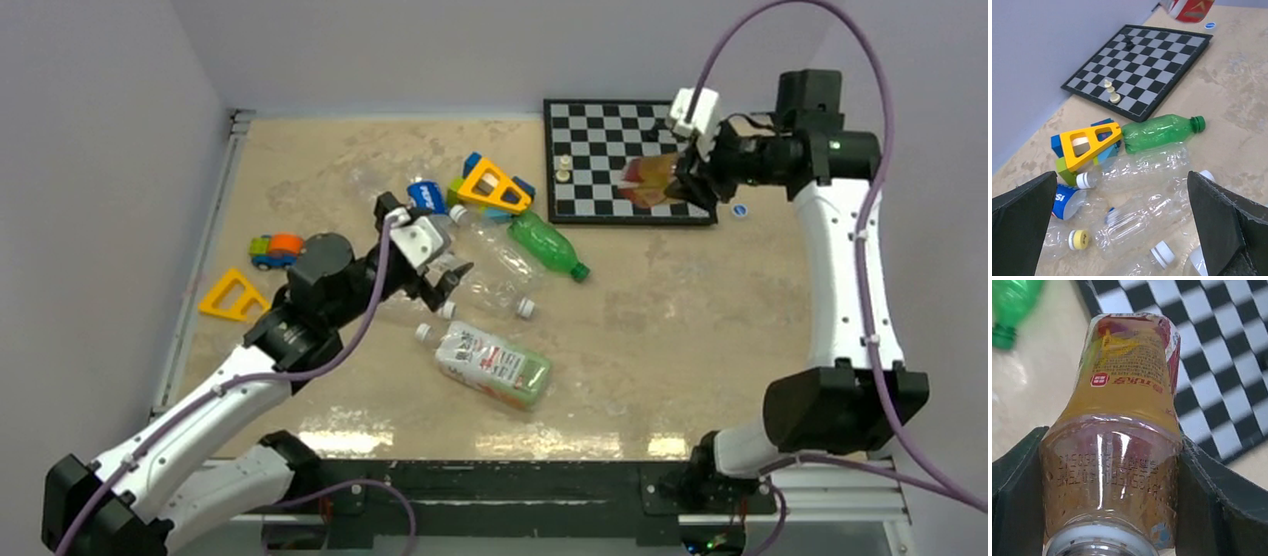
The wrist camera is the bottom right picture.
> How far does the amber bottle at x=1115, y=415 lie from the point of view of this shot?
About 12.0 cm
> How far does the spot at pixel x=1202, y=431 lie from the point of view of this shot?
About 47.6 cm
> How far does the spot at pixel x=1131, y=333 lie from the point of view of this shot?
About 17.4 cm
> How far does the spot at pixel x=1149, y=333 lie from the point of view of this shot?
About 17.7 cm
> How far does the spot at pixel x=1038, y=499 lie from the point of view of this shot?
About 11.2 cm
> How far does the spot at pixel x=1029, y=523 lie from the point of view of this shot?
About 10.0 cm
